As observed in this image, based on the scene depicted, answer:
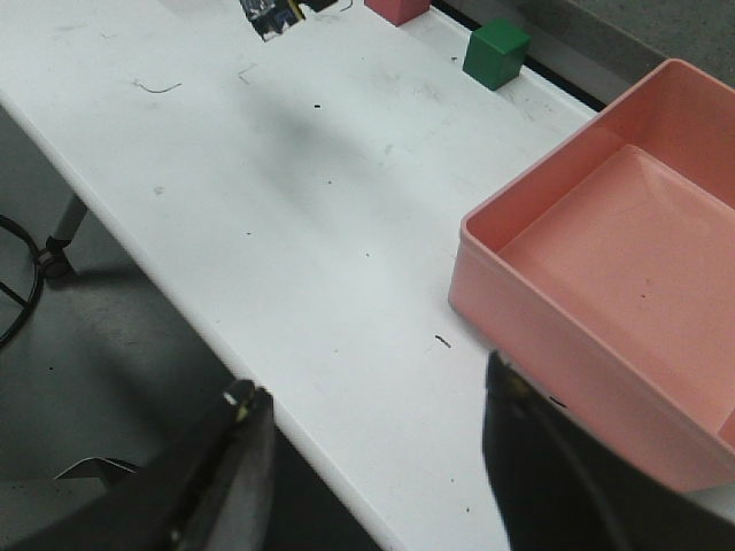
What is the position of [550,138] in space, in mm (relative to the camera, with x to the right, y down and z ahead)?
(197, -131, 600)

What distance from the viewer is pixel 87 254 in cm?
138.3

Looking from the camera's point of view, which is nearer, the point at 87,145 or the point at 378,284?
the point at 378,284

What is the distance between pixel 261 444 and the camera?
10.5 cm

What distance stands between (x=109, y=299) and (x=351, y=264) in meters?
1.014

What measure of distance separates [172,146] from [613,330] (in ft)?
1.419

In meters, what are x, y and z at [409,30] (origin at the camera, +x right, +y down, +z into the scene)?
(0.055, -0.280, 0.687)

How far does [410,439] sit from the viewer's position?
41.1 cm

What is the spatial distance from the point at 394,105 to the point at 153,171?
0.846 ft

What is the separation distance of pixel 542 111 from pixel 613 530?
617 mm

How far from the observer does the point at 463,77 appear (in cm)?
64.6

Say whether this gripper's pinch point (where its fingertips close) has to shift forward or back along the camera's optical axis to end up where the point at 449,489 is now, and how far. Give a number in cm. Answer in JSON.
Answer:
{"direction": "forward", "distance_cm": 27.7}

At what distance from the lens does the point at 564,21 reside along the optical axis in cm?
59.5

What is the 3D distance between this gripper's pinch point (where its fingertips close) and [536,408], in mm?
35

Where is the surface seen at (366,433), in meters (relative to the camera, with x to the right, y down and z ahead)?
(0.002, 0.124, 0.410)

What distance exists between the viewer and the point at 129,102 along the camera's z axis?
1.888ft

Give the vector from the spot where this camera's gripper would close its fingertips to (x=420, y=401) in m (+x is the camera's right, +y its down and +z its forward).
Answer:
(0.040, 0.073, 0.311)

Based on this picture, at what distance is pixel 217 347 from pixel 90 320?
3.225 feet

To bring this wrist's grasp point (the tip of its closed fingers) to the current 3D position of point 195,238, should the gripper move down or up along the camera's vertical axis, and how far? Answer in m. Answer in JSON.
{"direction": "up", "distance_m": 0.053}

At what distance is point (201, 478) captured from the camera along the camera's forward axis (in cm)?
7.8

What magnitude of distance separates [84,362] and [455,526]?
1079mm

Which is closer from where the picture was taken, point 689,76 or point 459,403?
point 459,403

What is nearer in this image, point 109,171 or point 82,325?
point 109,171

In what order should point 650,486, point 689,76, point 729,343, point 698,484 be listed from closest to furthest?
point 650,486 → point 698,484 → point 729,343 → point 689,76

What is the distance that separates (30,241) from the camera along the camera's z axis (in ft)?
4.474

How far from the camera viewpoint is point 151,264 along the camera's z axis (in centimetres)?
47.5

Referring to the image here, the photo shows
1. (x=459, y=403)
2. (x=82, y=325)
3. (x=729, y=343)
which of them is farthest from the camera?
(x=82, y=325)
